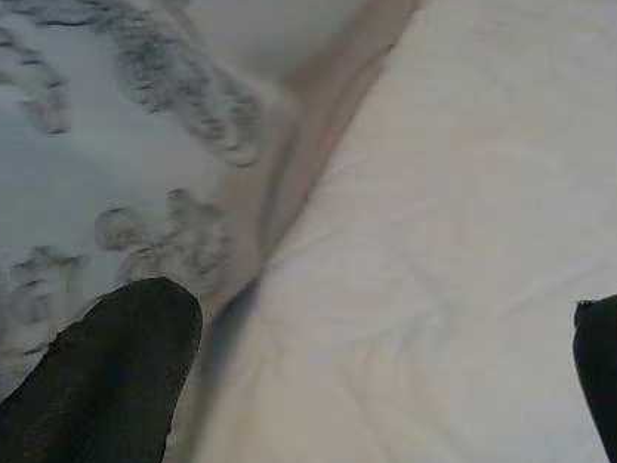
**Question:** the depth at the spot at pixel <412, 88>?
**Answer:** 0.652 m

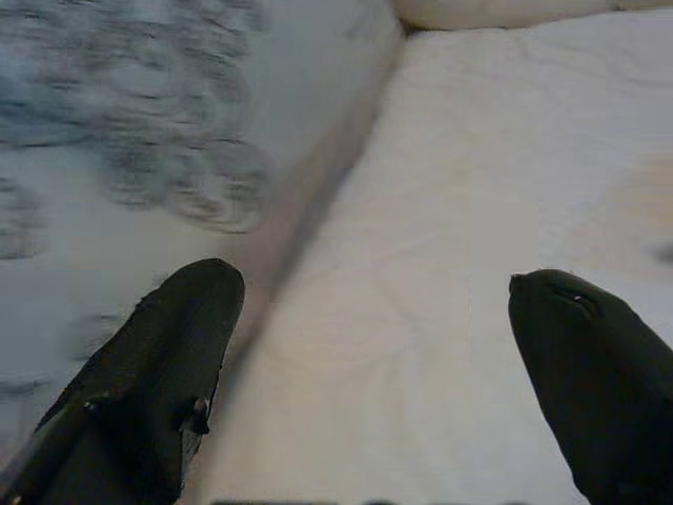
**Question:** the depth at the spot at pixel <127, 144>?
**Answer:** 0.218 m

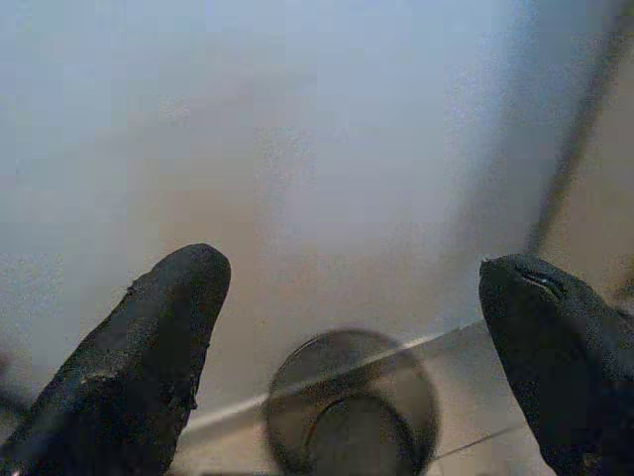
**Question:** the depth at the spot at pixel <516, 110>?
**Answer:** 0.463 m

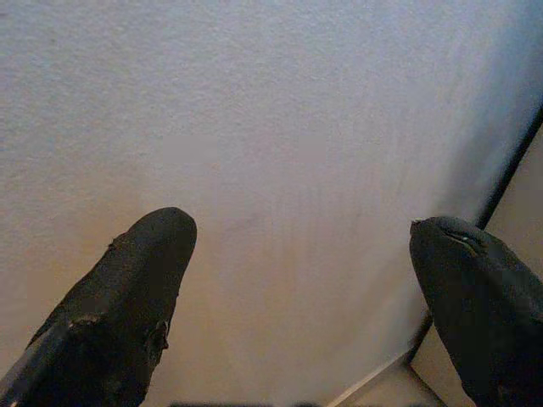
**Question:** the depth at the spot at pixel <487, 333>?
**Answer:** 0.068 m

